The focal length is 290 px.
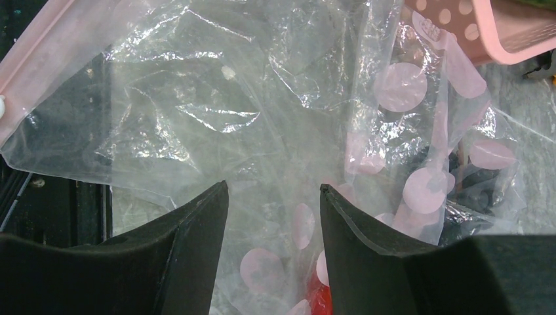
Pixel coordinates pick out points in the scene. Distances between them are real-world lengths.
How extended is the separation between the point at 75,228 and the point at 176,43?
13.1 centimetres

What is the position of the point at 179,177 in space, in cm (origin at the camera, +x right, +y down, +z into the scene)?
(-6.9, 1.4, 19.0)

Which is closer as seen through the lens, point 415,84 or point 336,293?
point 336,293

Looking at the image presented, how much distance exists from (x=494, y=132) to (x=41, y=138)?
0.35m

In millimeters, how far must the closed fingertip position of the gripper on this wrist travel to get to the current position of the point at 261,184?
56

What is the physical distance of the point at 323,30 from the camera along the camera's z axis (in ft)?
0.69

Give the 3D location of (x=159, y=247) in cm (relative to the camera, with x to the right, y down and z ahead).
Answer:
(-3.1, 2.3, 7.0)

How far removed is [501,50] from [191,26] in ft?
0.60

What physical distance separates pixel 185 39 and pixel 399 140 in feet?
0.48

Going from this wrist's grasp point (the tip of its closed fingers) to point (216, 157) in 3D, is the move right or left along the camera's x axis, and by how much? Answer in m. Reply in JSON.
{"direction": "left", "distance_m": 0.040}

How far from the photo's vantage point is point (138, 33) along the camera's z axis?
7.03 inches

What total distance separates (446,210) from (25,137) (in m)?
0.27

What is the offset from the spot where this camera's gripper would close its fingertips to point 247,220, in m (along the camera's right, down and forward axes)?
(-0.020, 0.028, 0.054)

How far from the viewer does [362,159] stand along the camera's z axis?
0.15m

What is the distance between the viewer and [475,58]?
163mm

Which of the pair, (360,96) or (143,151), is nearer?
(360,96)

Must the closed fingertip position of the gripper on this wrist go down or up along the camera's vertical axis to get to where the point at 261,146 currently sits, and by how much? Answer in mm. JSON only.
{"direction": "up", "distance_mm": 26}

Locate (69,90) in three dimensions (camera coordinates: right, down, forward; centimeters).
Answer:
(-12.9, -4.0, 17.0)

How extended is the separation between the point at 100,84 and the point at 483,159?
0.820 ft

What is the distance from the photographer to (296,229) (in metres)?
0.21

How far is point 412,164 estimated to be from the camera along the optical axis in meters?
0.15

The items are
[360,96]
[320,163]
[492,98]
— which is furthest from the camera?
[492,98]

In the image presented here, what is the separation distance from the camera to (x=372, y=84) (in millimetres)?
151

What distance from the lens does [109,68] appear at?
0.575 ft

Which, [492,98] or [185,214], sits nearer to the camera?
[185,214]

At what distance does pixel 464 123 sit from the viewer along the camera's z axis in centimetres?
16.9

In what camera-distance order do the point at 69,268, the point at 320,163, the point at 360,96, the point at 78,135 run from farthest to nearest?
the point at 320,163
the point at 78,135
the point at 360,96
the point at 69,268
